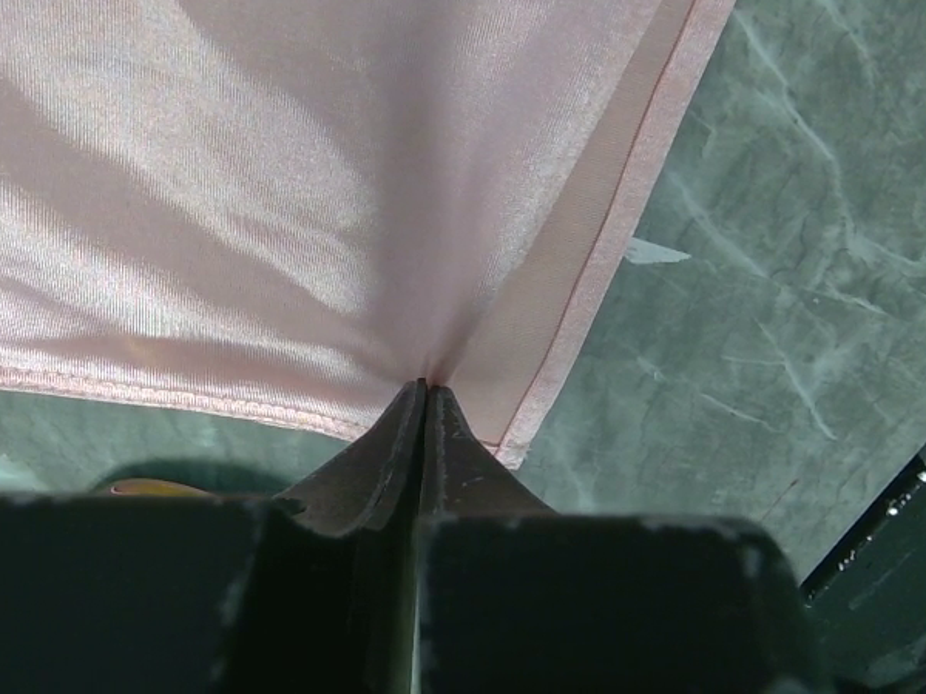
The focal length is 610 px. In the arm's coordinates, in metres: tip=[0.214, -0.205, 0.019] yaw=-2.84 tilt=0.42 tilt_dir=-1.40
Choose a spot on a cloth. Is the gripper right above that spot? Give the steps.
Cloth: pixel (348, 184)
Going straight down, the gripper lands at: (428, 376)
Offset right in the image: about -0.017 m
Offset up in the image: about 0.052 m
Image right, in the arm's axes = (cos(yaw), sin(yaw)) = (cos(-2.84), sin(-2.84)) = (-0.955, -0.297)
Image up, in the arm's axes = (-sin(yaw), cos(yaw)) = (0.297, -0.955)
Move = offset right * image right + offset up * image up = -0.017 * (-0.955, -0.297) + 0.052 * (0.297, -0.955) = (0.032, -0.045) m
Goal = tip + move = (0.214, -0.205) + (0.032, -0.045) = (0.246, -0.250) m
Length of the move = sqrt(0.032^2 + (-0.045)^2) = 0.055 m
Lined up (within 0.02 m)? 0.055 >= 0.02, so no
